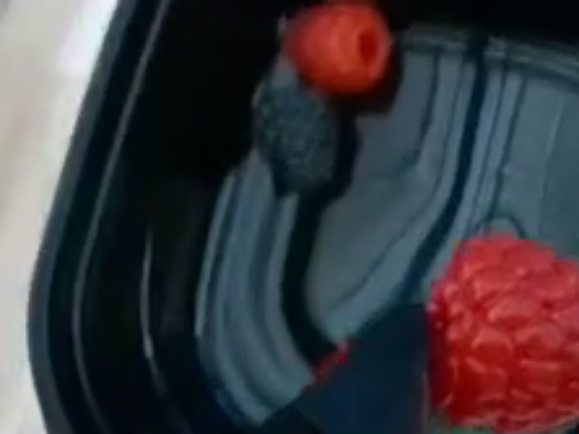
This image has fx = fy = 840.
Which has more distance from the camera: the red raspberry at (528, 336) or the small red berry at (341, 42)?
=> the small red berry
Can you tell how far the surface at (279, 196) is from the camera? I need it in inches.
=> Close to 8.9 in.
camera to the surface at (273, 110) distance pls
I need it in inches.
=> It's roughly 8.7 in from the lens.
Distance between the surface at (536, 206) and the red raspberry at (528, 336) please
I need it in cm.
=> Around 12.4 cm, point to point.
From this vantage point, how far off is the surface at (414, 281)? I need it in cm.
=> It's roughly 21.5 cm from the lens.
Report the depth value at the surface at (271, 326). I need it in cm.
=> That's 22.0 cm.
